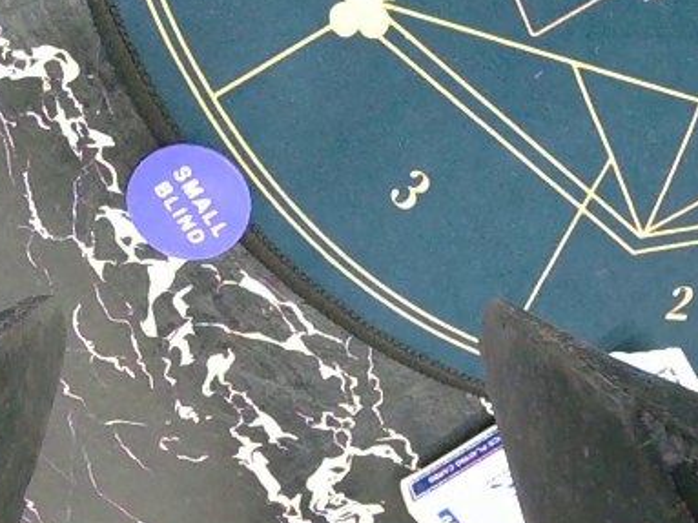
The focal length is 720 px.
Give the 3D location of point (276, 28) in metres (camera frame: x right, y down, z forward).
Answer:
(-0.027, -0.086, 0.257)

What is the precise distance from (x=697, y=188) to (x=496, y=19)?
0.120 m

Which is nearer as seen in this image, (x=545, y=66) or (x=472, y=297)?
(x=545, y=66)

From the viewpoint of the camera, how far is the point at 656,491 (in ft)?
0.277

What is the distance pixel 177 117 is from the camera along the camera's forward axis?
0.261 meters

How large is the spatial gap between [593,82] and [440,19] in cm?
7.0

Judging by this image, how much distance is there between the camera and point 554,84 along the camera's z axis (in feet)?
0.947

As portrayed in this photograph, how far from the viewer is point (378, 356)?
32.2 centimetres

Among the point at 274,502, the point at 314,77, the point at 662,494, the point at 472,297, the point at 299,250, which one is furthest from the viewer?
the point at 274,502

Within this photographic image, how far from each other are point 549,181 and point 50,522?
0.266 metres

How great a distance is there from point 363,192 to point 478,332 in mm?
85

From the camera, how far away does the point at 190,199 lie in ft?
0.881

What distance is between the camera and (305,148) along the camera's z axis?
0.276m

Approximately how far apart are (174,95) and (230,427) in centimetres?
14.9

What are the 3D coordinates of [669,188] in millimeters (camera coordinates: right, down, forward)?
(136, -32, 317)

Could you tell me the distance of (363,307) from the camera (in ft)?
1.002

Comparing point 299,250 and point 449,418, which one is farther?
point 449,418

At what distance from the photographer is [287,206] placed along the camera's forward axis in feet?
0.927

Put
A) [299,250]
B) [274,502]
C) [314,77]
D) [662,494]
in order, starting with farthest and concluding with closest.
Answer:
[274,502] → [299,250] → [314,77] → [662,494]

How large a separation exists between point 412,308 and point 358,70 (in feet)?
0.341

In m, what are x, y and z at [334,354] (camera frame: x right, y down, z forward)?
(-0.007, 0.040, 0.317)

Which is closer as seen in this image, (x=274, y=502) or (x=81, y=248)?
(x=81, y=248)

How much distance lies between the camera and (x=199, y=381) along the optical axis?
1.008 ft
